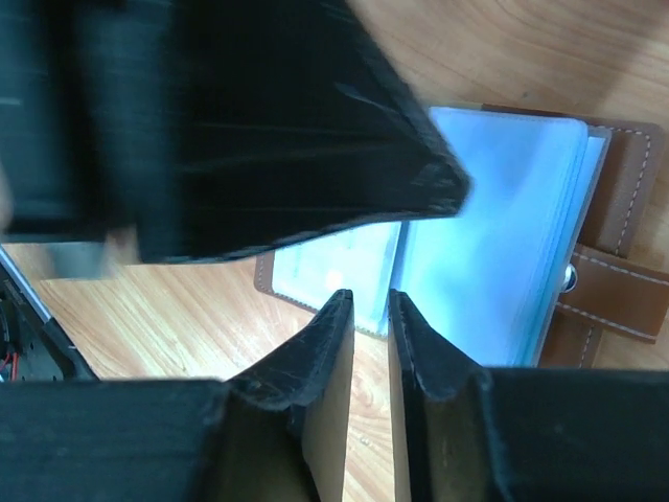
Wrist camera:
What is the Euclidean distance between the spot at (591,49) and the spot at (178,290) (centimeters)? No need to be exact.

25 centimetres.

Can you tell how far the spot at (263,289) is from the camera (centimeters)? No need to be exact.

24 centimetres.

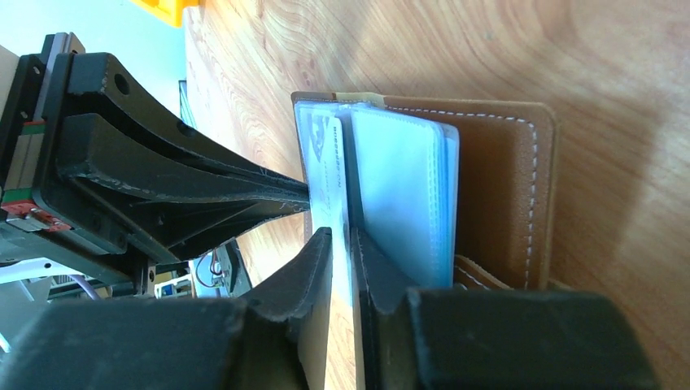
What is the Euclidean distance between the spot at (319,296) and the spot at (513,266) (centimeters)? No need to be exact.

6 centimetres.

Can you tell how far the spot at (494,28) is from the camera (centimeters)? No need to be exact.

10 centimetres.

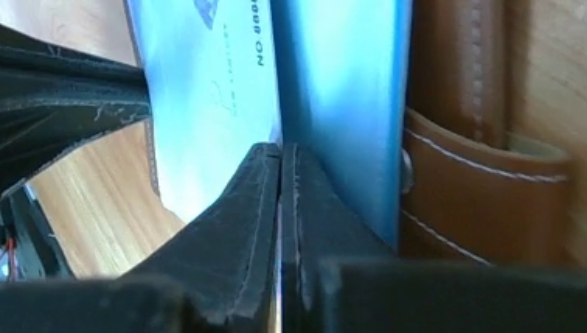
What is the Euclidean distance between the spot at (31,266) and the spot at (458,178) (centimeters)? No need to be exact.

41 centimetres.

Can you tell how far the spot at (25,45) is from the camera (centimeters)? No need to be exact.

19 centimetres.

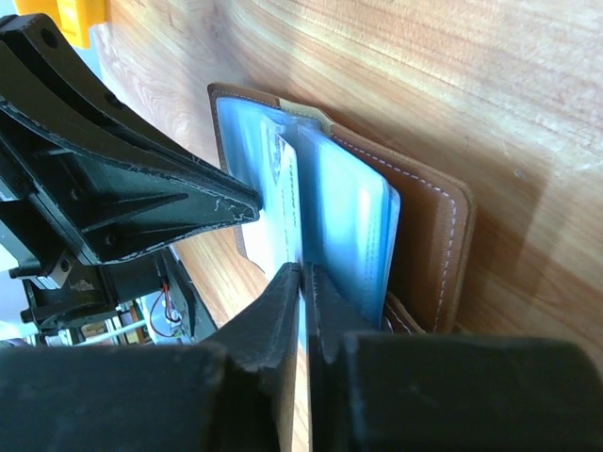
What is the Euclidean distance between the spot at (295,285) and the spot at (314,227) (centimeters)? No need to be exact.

3 centimetres.

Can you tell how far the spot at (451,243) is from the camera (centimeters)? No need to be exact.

10 centimetres.

